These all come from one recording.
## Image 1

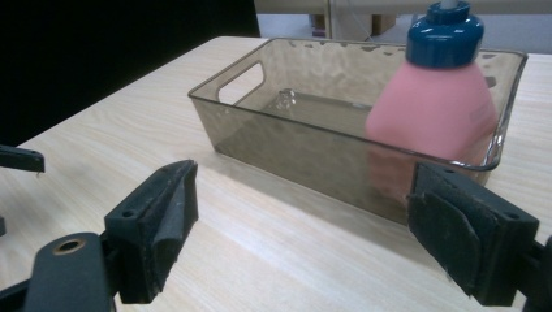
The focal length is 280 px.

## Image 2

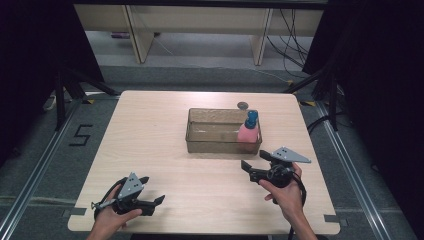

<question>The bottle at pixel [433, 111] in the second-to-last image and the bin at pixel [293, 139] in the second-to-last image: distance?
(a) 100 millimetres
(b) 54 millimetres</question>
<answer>a</answer>
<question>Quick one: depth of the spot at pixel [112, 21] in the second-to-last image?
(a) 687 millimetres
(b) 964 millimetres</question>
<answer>b</answer>
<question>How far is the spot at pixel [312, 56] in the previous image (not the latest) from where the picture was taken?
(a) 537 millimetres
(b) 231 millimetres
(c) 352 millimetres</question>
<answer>c</answer>
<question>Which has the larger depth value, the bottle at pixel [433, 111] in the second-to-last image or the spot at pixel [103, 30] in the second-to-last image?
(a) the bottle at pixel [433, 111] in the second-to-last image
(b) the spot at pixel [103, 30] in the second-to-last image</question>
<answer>b</answer>
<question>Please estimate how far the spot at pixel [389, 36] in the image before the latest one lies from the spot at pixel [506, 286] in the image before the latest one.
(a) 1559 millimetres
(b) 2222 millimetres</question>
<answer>b</answer>
